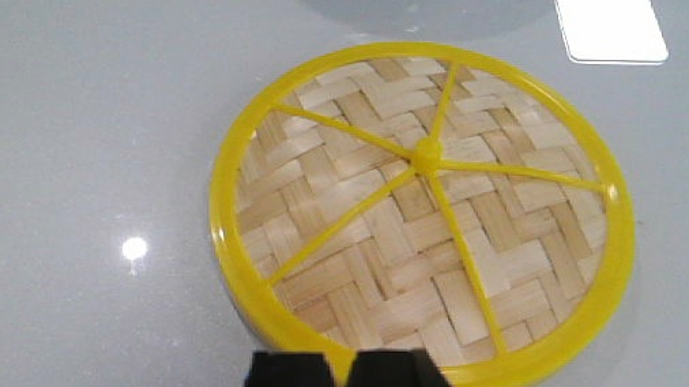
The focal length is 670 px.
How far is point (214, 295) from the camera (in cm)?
33.5
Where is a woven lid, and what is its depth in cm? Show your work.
Pixel: (411, 195)
Edge pixels: (213, 184), (631, 252)
Size in pixels = √((631 - 213)² + (252 - 184)²) = 423 px
Actual size ≈ 21.3 cm
Distance from the camera = focal length × actual size / size in pixels = 670 × 21.3 / 423 = 33.7 cm
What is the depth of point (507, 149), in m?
0.35
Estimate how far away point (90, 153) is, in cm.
38.0
